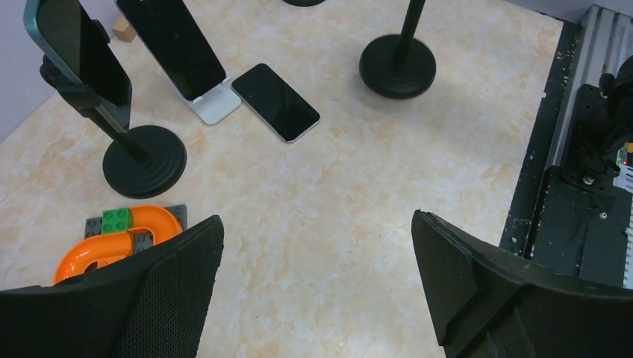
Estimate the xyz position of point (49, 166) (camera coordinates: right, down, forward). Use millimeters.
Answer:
(-392, -18, 459)

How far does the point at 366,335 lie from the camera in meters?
0.39

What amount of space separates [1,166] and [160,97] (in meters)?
0.24

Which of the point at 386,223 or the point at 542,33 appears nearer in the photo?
the point at 386,223

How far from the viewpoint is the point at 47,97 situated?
503 millimetres

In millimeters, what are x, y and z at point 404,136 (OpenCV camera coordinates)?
(128, -67, 500)

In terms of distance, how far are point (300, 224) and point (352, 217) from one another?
0.237 ft

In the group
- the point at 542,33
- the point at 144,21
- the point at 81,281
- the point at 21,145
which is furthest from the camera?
the point at 542,33

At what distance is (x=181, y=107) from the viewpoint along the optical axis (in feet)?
1.66

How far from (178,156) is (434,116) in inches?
15.54

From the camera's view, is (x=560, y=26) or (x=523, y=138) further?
(x=560, y=26)

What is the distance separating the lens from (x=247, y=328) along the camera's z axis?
15.20 inches

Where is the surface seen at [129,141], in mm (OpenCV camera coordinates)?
(-243, -48, 406)

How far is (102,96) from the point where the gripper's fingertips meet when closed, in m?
0.27

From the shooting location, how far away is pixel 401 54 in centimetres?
47.7

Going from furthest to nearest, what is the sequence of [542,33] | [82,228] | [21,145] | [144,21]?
[542,33] → [21,145] → [82,228] → [144,21]

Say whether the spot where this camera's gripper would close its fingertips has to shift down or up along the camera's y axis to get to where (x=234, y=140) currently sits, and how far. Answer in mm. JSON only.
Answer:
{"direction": "up", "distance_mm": 77}

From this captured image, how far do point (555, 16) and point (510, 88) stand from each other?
0.25 metres

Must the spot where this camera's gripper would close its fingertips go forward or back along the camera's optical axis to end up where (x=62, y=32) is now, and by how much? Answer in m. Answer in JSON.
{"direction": "forward", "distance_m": 0.094}

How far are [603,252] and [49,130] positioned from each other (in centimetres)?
81.2

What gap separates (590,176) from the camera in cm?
46.8

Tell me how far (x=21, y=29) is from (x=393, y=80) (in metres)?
0.52

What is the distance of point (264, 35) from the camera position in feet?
1.88

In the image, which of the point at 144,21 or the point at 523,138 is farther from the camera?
the point at 523,138

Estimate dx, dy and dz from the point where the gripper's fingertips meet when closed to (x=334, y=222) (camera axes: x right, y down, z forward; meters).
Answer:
(0.017, 0.040, 0.292)

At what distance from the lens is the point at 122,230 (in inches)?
15.68

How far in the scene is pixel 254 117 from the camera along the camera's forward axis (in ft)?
1.65
